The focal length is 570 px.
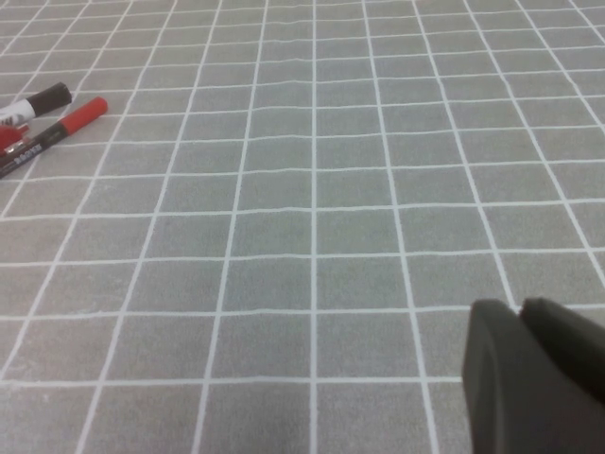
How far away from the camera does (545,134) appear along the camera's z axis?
1.262ft

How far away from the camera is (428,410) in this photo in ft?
0.791

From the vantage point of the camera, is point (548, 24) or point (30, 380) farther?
point (548, 24)

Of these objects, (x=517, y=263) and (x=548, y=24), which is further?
(x=548, y=24)

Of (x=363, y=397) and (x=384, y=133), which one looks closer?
(x=363, y=397)

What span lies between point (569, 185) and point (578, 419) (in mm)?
312

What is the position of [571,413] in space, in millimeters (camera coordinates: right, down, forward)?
(32, 21, 68)

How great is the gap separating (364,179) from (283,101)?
115mm

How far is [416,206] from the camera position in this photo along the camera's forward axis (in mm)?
339

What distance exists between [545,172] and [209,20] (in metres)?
0.358

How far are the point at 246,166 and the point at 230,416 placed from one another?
18.1cm

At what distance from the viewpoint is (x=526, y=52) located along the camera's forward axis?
47.1 cm

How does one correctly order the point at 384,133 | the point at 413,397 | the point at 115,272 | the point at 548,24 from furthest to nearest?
the point at 548,24 > the point at 384,133 > the point at 115,272 > the point at 413,397

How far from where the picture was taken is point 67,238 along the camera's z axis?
0.337 metres

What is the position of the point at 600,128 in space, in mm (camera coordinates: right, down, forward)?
(205, -71, 387)

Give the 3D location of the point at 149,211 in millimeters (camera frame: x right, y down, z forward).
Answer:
(-89, -14, 351)

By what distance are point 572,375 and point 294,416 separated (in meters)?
0.172

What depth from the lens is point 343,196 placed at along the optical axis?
35.0 cm

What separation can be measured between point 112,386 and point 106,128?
22.8 centimetres

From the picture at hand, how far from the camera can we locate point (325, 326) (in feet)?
0.909

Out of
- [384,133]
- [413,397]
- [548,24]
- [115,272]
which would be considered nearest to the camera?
[413,397]

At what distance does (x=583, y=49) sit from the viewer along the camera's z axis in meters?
0.468

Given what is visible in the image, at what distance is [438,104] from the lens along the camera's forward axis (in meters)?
0.421
